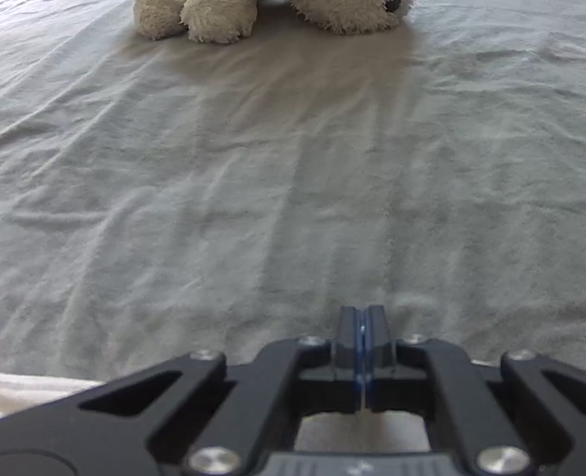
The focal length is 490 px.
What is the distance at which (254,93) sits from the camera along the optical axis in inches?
12.25

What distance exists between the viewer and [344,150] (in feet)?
0.82

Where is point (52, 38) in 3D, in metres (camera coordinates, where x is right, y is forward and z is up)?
(-0.286, 0.489, 0.221)

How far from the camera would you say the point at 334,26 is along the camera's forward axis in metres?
0.38

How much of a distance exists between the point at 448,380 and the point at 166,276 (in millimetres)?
139

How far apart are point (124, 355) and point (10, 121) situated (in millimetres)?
258

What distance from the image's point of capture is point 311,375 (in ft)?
0.34

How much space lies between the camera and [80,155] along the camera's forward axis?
0.28m

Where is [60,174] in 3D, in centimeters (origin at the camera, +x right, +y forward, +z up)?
(-13.7, 26.5, 3.4)

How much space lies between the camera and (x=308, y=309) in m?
0.18

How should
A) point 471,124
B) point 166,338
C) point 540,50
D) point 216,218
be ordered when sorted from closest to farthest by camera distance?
point 166,338 → point 216,218 → point 471,124 → point 540,50

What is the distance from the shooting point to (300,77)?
12.74 inches

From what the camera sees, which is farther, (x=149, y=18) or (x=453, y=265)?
(x=149, y=18)

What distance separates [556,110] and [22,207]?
320 mm

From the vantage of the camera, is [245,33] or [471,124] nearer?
[471,124]

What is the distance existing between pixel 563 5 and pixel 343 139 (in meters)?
0.35

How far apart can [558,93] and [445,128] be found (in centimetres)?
9.9

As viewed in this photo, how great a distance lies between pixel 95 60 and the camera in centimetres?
39.7

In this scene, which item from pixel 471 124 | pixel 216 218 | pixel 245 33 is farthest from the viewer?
pixel 245 33

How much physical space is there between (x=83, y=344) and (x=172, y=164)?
0.387 ft

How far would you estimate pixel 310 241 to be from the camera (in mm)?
205

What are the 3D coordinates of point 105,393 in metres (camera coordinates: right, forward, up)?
(-0.036, 0.086, -0.030)

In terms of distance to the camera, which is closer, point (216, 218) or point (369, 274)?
point (369, 274)
